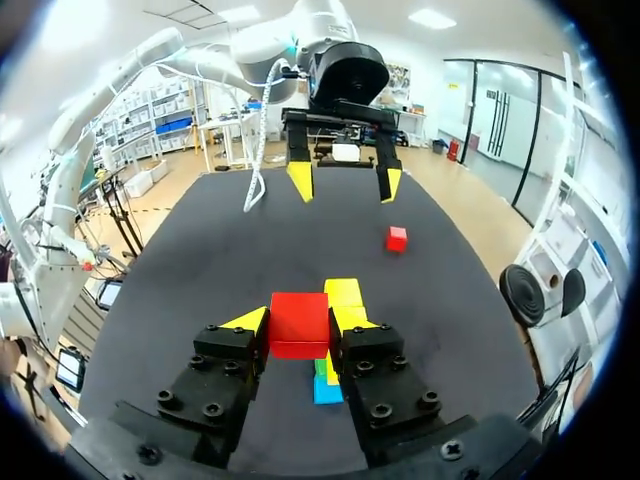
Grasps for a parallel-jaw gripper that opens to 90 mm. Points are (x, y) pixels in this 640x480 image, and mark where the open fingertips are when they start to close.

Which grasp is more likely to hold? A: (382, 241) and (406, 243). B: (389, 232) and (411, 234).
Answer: A

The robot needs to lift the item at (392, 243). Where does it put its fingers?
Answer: [[380, 240], [409, 244]]

